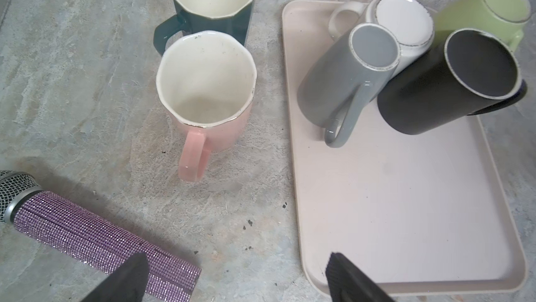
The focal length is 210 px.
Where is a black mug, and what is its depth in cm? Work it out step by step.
Pixel: (461, 79)
Opposite edges: (434, 47), (459, 117)
Size in the image = sqrt((459 - 434)^2 + (117 - 47)^2) = 74 px
Physical size: about 7.7 cm
Depth = focal length * physical size / size in the image = 210 * 7.7 / 74 = 21.9 cm
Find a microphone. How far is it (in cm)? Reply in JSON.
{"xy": [6, 197], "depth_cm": 20.1}
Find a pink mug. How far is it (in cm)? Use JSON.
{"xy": [207, 70], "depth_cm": 21.8}
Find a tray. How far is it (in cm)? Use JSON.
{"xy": [401, 202], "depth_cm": 26.6}
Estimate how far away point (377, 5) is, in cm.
24.3
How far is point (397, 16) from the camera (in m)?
0.241
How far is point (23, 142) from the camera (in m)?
0.260
